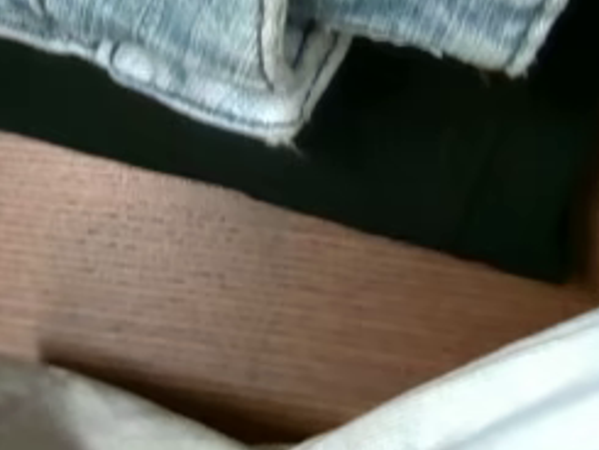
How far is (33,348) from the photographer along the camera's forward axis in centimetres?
19.1

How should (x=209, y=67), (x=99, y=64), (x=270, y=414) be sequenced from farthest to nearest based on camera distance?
(x=270, y=414) → (x=99, y=64) → (x=209, y=67)

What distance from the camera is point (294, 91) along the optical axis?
0.415ft

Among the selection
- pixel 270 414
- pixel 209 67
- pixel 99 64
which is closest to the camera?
pixel 209 67

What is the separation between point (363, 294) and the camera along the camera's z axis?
0.178m

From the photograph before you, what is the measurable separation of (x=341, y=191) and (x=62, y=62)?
6.3 cm

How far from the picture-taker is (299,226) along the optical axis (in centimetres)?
18.0

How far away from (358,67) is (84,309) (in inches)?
3.53

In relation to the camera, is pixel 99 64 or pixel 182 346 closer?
pixel 99 64

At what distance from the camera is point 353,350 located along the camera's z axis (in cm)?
17.8

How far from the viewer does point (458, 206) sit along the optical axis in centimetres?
15.1

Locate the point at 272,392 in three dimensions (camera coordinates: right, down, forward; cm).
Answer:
(-0.6, 3.9, 18.1)

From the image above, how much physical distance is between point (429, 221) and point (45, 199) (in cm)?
9.3

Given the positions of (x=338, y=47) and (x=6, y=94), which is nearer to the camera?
(x=338, y=47)

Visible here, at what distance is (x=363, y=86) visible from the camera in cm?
14.7

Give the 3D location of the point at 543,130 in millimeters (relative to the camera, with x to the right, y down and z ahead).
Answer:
(44, -17, 146)

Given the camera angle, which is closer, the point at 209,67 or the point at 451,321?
the point at 209,67

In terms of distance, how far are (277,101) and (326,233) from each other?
0.183ft

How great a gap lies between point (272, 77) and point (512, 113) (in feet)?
0.175

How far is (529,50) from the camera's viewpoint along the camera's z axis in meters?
0.110

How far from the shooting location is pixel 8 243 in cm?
19.1

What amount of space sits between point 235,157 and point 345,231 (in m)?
0.032

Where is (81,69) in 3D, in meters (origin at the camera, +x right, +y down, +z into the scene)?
(-0.045, -0.032, 0.164)
